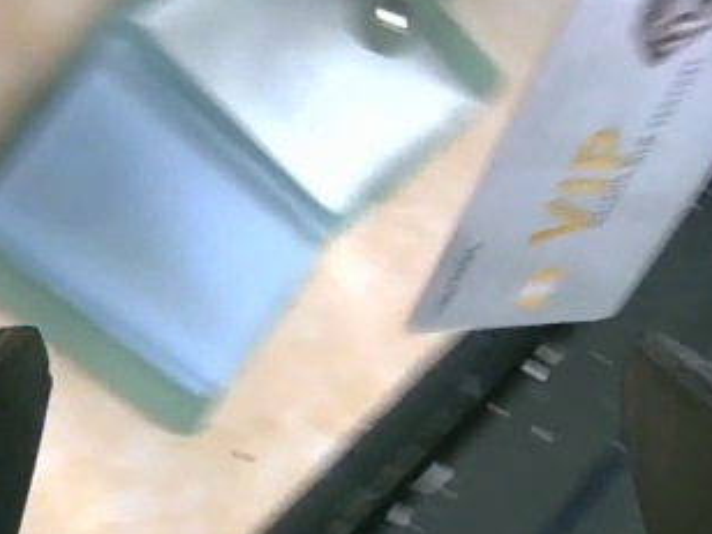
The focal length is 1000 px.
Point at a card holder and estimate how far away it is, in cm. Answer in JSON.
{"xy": [278, 75], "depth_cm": 30.1}
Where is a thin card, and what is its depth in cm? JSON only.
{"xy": [646, 91], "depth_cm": 16.8}
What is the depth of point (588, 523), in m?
0.400
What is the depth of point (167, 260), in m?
0.299
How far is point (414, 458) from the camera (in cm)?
36.6
